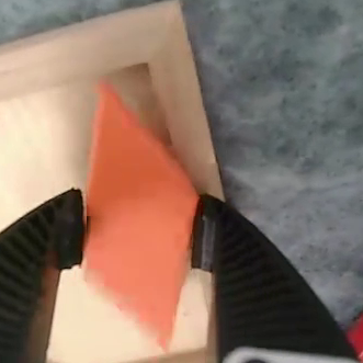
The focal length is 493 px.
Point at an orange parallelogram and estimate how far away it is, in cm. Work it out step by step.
Pixel: (128, 162)
Endpoints: (87, 211), (191, 222)
Size in pixels = sqrt((191 - 87)^2 + (222 - 211)^2) = 105 px
Physical size: about 2.6 cm
Depth = focal length * physical size / size in pixels = 493 * 2.6 / 105 = 12.2 cm
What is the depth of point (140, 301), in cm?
13.2
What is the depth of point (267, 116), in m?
0.120
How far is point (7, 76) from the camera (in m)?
0.108
